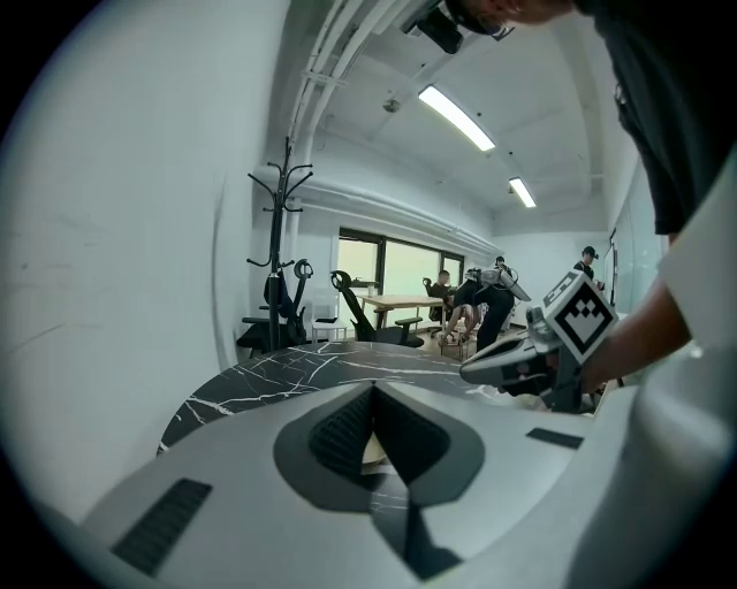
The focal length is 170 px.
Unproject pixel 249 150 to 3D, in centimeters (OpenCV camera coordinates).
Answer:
(-94.7, -116.5, 98.1)

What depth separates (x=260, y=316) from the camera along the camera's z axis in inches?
75.56

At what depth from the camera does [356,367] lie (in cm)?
50.8

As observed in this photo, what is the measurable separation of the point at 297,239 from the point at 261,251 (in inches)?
19.03

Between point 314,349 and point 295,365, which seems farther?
point 314,349

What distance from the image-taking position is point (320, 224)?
2.262 metres

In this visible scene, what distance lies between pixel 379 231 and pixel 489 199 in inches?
129.05

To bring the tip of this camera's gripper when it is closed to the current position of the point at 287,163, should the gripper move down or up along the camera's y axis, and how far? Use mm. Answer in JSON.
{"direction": "up", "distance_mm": 806}

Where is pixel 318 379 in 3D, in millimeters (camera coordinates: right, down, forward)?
(-130, 224, 423)

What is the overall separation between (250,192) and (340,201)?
42.92 inches

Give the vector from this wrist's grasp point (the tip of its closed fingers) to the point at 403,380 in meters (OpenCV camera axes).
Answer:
(0.093, 0.185, 0.338)

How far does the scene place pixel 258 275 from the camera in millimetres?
1858

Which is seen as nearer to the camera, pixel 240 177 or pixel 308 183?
pixel 240 177

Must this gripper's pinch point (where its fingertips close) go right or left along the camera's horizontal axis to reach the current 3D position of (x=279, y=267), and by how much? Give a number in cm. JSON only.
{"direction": "left", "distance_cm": 49.4}

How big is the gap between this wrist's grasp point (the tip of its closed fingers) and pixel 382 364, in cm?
46.5

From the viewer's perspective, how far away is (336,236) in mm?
2395

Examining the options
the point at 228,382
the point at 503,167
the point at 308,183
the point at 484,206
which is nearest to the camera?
the point at 228,382

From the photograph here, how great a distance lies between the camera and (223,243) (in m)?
0.878

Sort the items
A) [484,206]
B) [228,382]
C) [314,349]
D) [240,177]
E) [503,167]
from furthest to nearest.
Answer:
[484,206]
[503,167]
[240,177]
[314,349]
[228,382]

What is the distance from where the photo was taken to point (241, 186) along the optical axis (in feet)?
3.412

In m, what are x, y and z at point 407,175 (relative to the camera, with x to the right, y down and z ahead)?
(0.708, -2.141, 2.697)

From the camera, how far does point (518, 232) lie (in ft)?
11.589

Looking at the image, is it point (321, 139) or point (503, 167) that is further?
point (503, 167)

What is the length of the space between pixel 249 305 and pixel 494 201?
18.527 feet

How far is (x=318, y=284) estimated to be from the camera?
2306mm

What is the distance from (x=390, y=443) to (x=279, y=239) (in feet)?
3.274

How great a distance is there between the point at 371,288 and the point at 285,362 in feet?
6.572
